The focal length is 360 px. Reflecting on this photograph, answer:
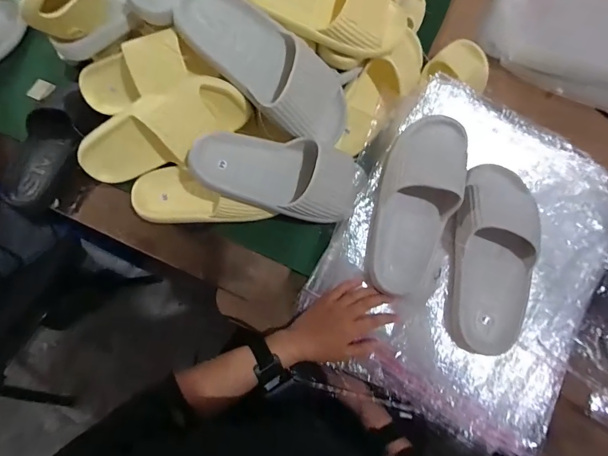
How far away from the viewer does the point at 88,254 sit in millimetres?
1108

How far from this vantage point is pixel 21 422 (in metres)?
1.007

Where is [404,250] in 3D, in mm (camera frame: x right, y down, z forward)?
(141, 32, 501)

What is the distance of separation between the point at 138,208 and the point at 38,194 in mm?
182

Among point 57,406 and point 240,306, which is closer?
point 240,306

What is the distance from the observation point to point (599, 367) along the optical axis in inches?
19.29

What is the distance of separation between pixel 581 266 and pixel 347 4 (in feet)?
1.527

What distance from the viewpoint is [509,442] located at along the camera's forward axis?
1.479 feet

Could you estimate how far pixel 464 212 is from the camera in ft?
1.612

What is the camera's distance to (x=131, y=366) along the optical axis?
109.4 centimetres

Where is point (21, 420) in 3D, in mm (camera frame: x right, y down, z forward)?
(-793, 540, 1008)

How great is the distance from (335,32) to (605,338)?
0.557 metres

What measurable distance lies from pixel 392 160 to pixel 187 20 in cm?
32.3

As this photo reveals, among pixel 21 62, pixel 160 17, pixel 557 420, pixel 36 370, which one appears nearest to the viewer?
pixel 160 17

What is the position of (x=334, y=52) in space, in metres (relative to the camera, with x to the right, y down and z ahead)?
(0.045, -0.256, 0.525)

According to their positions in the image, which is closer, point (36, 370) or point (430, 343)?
point (430, 343)

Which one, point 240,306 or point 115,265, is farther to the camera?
point 115,265

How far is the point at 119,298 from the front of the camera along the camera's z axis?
1.130m

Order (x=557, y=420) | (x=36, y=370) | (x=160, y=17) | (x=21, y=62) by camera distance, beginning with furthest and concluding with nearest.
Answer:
(x=36, y=370) > (x=21, y=62) > (x=557, y=420) > (x=160, y=17)

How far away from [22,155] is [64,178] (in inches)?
3.01

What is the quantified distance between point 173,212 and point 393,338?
368 millimetres

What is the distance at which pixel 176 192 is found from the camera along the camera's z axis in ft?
1.766

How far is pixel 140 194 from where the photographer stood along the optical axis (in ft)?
1.746
